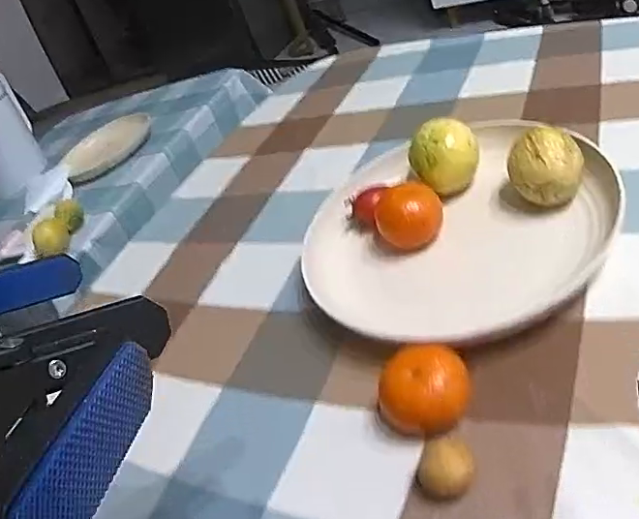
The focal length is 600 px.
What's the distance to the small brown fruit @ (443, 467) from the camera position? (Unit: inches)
approximately 9.0 inches

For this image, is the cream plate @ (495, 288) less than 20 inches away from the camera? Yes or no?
yes

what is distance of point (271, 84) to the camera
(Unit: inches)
approximately 81.6 inches

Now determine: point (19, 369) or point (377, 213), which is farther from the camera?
point (377, 213)

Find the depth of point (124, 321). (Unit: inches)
approximately 6.4 inches

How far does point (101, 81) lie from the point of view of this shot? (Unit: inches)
approximately 108.1 inches

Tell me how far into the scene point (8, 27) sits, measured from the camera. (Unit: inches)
approximately 108.1 inches

